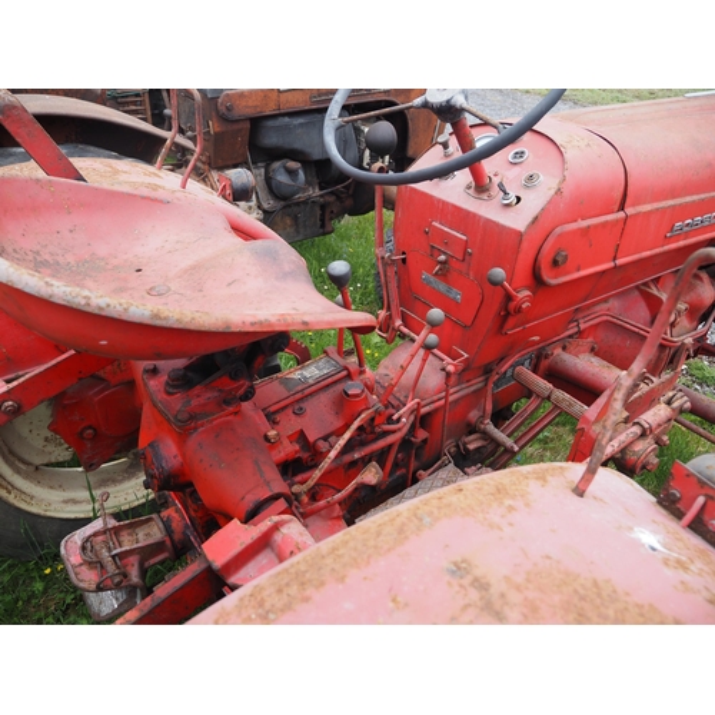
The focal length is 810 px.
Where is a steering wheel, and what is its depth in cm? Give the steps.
Pixel: (444, 112)
Endpoints: (326, 149), (558, 100)
Size in the image = √((558 - 326)² + (149 - 100)²) = 237 px
Physical size ≈ 42.0 cm
Distance = focal length · physical size / size in the image = 810 · 42.0 / 237 = 143.5 cm
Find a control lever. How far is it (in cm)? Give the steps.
Pixel: (342, 283)
Endpoints: (336, 260), (361, 369)
Size in the image = √((361 - 336)² + (369 - 260)²) = 112 px
Physical size ≈ 20.0 cm
Distance = focal length · physical size / size in the image = 810 · 20.0 / 112 = 144.6 cm
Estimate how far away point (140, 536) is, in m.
1.574
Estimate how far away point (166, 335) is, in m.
1.203
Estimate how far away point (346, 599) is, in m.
1.064
